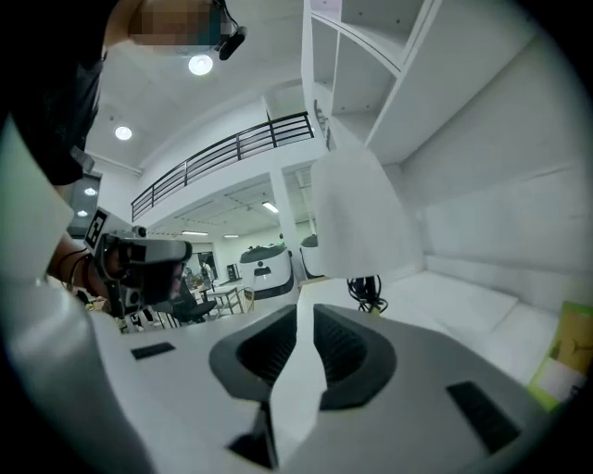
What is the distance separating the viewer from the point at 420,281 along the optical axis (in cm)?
40.7

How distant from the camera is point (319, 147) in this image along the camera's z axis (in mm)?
2235

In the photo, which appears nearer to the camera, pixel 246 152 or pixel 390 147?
pixel 390 147

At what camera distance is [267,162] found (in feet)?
7.681

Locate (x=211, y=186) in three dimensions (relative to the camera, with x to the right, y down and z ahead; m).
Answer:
(-1.758, -0.981, 2.486)

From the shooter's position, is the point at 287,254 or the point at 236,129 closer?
the point at 287,254

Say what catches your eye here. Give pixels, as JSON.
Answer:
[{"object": "black cord", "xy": [370, 289]}]

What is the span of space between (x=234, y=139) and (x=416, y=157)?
11.514 ft

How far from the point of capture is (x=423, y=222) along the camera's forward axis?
1.538ft

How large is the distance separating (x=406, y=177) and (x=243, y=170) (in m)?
2.614

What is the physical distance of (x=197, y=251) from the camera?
4.437m

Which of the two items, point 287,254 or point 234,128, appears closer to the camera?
point 287,254

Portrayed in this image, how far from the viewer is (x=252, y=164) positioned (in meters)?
2.379

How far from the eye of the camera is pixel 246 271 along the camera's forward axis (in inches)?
51.94

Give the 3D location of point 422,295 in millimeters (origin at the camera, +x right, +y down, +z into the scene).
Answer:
(384, 190, 331)

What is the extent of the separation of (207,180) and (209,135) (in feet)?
5.252

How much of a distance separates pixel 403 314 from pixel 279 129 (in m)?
3.422

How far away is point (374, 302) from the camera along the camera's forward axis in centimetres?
19.9
